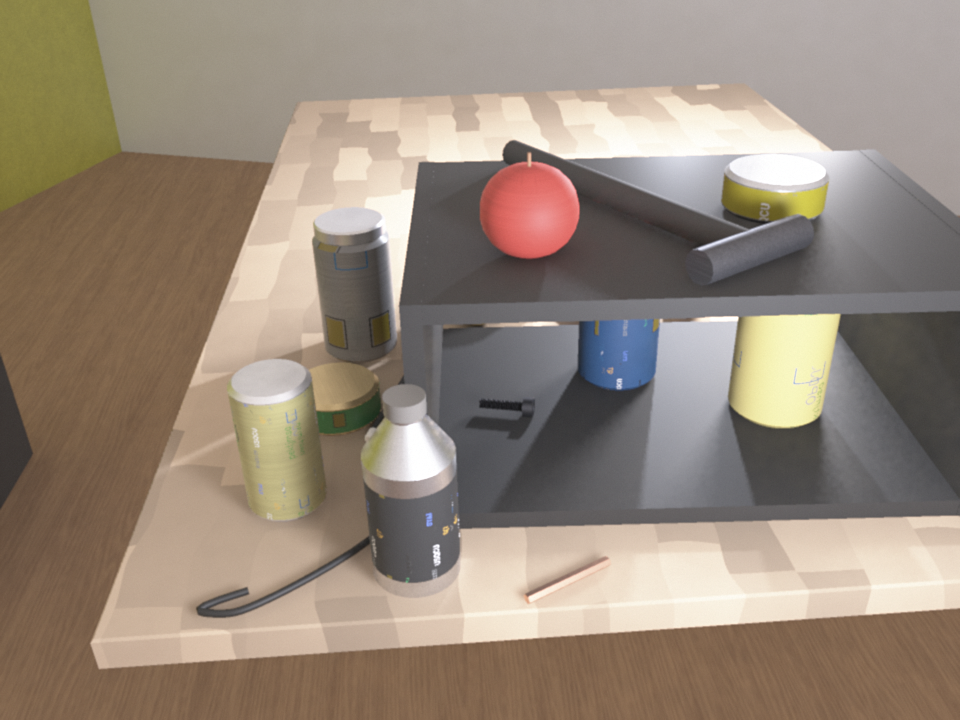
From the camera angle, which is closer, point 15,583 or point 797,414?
point 797,414

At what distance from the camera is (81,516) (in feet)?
7.270

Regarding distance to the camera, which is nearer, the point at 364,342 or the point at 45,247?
the point at 364,342

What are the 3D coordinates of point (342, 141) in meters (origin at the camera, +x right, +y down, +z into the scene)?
(-0.249, -0.396, 1.687)

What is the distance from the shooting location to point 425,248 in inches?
29.14

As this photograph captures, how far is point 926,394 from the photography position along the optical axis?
2.629 feet

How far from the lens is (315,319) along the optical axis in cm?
108.4

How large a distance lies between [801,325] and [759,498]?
0.150 metres

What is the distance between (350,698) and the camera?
173.7 cm

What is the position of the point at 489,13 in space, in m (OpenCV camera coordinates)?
(0.039, -1.436, 3.857)

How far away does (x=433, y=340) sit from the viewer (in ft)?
2.659

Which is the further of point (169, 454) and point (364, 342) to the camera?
point (364, 342)

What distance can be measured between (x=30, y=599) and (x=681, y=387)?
64.87 inches

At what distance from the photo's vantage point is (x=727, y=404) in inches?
34.58

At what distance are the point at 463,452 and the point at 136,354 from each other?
2.325 metres

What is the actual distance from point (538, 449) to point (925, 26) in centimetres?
331.8

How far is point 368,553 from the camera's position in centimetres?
73.5
